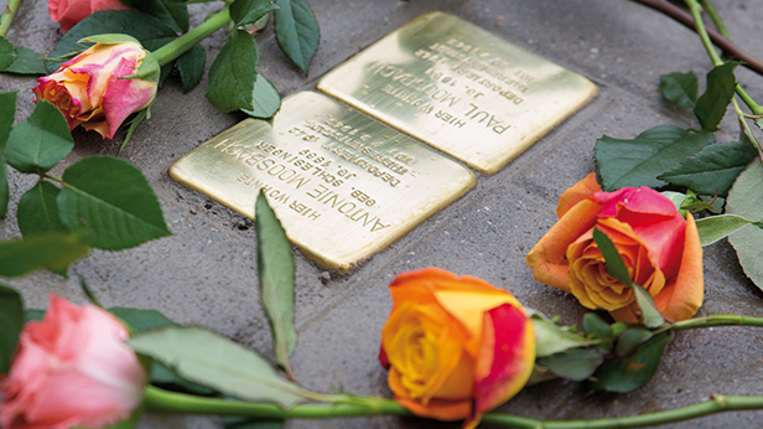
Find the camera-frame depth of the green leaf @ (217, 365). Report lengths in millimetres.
468
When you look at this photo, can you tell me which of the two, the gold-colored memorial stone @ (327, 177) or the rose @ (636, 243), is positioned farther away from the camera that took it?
gold-colored memorial stone
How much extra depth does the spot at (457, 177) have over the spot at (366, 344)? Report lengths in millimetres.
86
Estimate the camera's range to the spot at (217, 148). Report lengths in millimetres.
664
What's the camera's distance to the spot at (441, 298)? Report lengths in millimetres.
488
